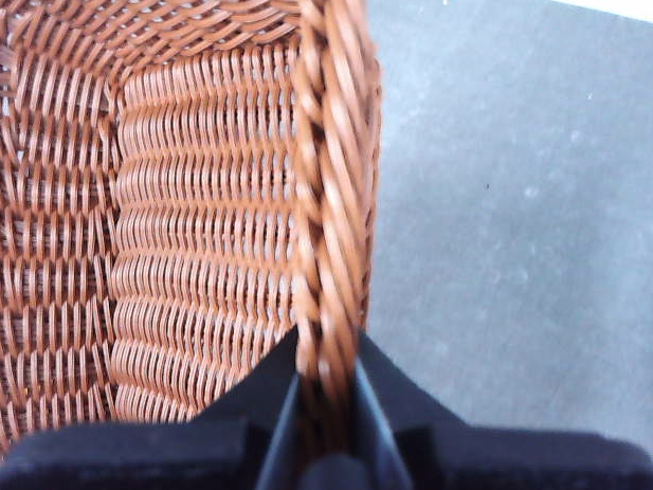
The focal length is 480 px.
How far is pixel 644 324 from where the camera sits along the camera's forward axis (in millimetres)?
394

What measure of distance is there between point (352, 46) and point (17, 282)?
202 millimetres

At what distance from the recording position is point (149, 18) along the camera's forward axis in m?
0.20

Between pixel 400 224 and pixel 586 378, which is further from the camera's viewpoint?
pixel 400 224

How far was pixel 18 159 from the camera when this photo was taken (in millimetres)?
220

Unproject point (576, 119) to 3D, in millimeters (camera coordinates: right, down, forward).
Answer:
(257, -130, 490)

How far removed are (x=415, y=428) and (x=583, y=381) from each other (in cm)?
37.7

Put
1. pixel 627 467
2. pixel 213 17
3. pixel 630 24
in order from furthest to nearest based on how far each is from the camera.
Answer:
pixel 630 24 > pixel 213 17 > pixel 627 467

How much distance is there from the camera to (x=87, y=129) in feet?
0.77

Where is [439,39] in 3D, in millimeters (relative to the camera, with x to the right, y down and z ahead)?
(135, -246, 569)

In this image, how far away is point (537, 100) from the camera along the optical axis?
1.667 ft

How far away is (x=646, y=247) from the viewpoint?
421mm

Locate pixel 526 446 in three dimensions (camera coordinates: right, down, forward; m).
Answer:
(0.023, 0.023, 0.056)

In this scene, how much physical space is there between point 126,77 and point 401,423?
0.22 m

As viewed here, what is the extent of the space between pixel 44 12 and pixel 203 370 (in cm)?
16.8

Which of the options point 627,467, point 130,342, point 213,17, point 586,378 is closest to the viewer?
point 627,467

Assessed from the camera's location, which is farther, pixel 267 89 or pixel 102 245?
pixel 102 245

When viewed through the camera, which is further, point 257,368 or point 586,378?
point 586,378

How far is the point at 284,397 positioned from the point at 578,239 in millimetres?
420

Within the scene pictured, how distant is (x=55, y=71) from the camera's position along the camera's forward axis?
0.22 metres

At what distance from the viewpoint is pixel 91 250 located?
23.8cm

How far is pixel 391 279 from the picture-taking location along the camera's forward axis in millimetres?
443

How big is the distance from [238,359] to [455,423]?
0.13 metres
